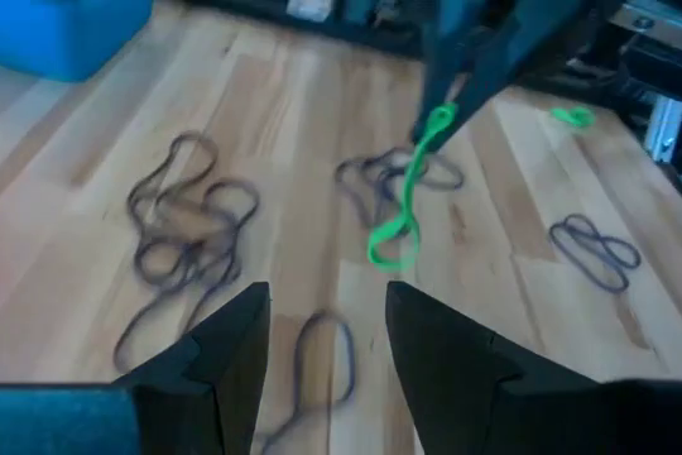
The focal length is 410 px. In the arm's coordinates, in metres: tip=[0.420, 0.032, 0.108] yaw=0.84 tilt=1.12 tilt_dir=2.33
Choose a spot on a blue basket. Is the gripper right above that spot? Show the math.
Blue basket: at (53, 38)
Where the gripper would land: (274, 441)
Error right in the image ≈ -0.192 m
Error up in the image ≈ 0.263 m
Image right, in the arm's axes = (cos(yaw), sin(yaw)) = (cos(0.84), sin(0.84)) = (0.667, 0.745)
Image up, in the arm's axes = (-sin(yaw), cos(yaw)) = (-0.745, 0.667)
Move = error right × image right + error up × image up = -0.192 × (0.667, 0.745) + 0.263 × (-0.745, 0.667) = (-0.324, 0.032) m
Goal = tip + move = (0.420, 0.032) + (-0.324, 0.032) = (0.096, 0.064) m
Length of the move = √((-0.324)² + 0.032²) = 0.326 m
Lined up (within 0.02 m)? 0.326 ≥ 0.02, so no
